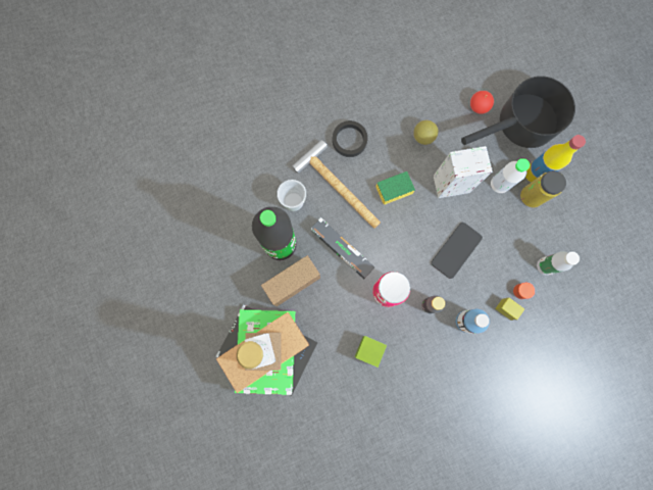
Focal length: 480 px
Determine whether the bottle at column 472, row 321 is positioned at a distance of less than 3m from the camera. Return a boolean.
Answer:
True
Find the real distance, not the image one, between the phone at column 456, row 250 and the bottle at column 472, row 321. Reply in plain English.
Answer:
Around 0.21m, point to point.
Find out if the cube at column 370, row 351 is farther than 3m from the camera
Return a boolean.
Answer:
False
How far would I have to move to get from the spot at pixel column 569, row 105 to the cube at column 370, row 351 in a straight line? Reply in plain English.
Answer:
About 0.85m, straight-line.
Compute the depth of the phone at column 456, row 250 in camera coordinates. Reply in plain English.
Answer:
Roughly 1.29m from the viewpoint.
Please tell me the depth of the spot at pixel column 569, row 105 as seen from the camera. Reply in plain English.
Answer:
Its depth is about 1.30m.
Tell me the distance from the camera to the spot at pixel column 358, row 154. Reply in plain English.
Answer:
1.34m, roughly.
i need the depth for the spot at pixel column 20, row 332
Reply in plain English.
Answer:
Depth: 1.25m.
